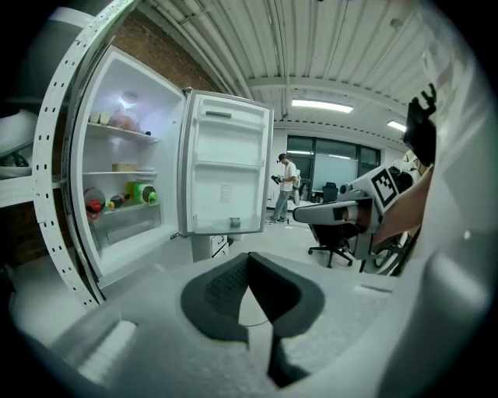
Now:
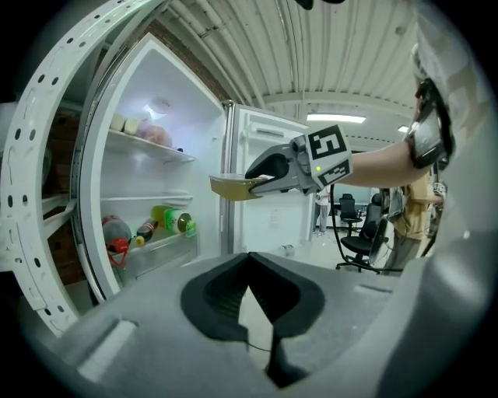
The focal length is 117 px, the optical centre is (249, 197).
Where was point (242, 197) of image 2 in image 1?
moved
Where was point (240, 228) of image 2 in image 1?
[190, 198]
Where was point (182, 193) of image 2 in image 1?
[149, 170]
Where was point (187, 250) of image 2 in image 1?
[151, 217]
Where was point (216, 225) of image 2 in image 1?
[174, 197]
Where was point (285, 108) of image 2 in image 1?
[272, 92]
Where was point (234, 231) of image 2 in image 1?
[186, 201]
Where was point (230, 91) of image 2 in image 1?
[212, 74]
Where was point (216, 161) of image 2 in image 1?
[175, 141]
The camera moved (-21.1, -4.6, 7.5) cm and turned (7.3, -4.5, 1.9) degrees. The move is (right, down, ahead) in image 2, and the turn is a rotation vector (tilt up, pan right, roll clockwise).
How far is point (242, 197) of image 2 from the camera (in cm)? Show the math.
In image 1: it moved, so can't triangulate
Depth by eye ≈ 24.3 cm
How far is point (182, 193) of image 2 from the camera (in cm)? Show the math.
In image 1: (149, 170)
Lens distortion: too large to triangulate
Depth by eye ≈ 57.8 cm
